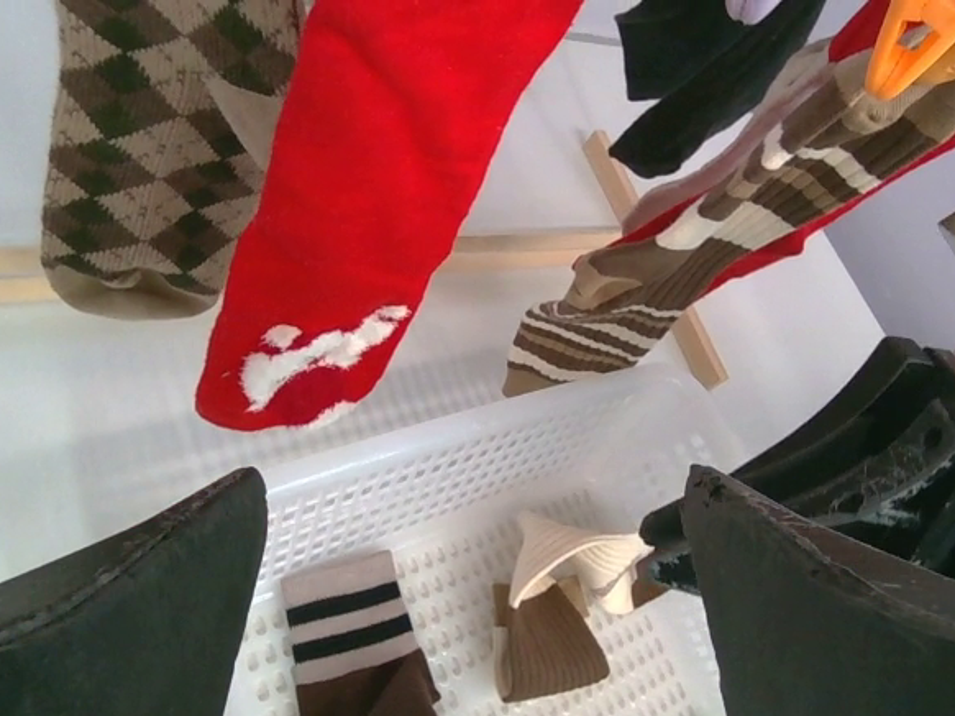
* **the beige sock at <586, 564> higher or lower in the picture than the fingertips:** lower
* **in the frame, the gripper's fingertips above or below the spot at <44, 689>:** above
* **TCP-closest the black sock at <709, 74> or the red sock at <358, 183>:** red sock
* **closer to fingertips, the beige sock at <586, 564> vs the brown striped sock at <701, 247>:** brown striped sock
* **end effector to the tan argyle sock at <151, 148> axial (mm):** 126
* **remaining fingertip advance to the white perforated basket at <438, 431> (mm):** 133
